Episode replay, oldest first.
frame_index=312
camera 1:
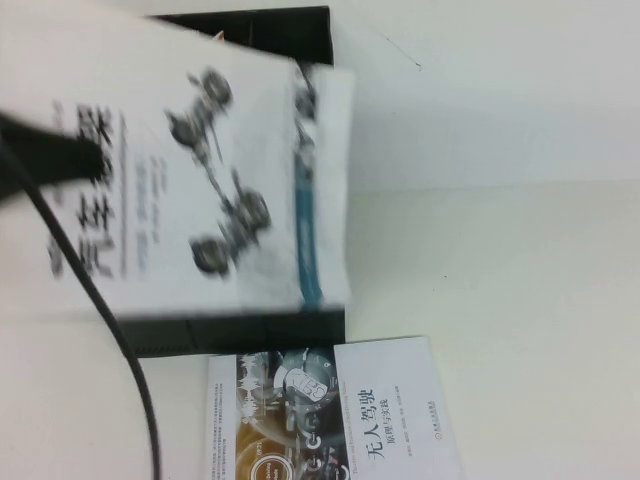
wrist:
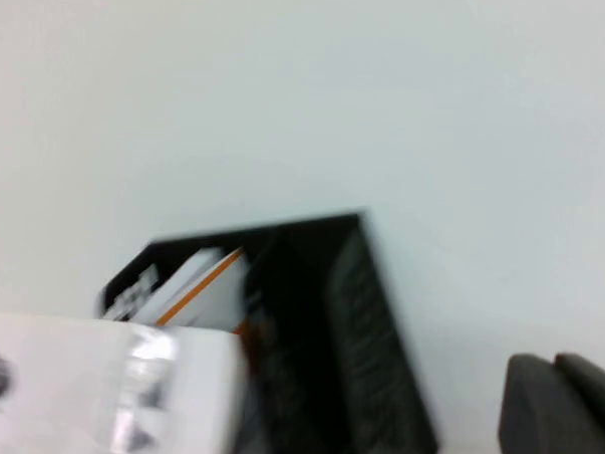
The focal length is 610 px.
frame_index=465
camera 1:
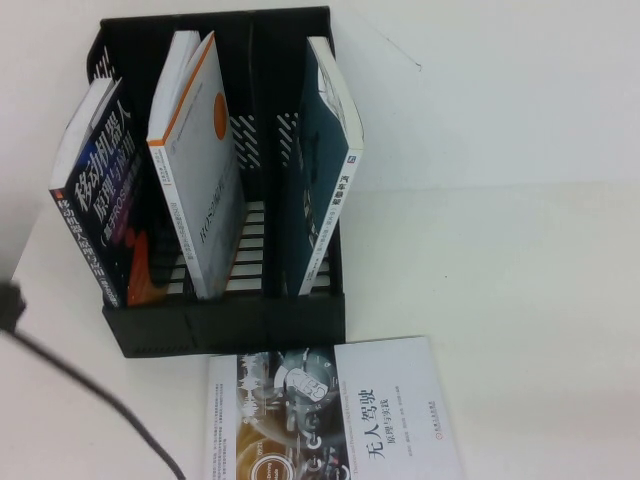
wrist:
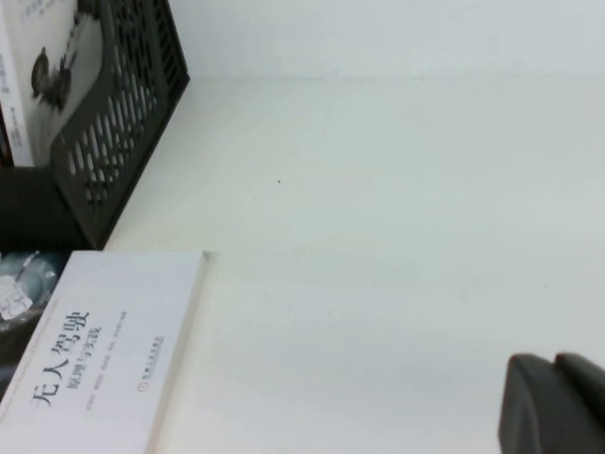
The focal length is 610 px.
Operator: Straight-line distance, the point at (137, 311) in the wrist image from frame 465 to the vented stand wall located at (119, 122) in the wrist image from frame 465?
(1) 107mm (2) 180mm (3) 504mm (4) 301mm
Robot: 2
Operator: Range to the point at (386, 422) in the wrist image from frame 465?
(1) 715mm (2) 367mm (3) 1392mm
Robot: 2
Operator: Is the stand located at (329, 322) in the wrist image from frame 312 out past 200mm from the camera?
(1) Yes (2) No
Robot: 1
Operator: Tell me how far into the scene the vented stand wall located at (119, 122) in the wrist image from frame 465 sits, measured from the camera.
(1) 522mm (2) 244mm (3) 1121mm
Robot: 1
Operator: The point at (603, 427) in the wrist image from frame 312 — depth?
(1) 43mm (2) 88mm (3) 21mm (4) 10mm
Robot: 2
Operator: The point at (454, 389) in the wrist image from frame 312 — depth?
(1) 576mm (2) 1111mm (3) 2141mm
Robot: 1
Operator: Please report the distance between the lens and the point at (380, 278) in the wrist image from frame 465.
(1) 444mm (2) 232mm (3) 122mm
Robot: 1
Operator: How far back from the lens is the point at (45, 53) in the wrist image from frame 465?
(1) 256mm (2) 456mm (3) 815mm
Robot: 2
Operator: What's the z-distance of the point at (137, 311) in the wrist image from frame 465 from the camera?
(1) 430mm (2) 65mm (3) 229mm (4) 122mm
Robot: 1
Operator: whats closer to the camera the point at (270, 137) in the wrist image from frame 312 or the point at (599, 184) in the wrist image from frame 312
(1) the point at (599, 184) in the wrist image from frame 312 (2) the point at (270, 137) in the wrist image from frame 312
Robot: 1
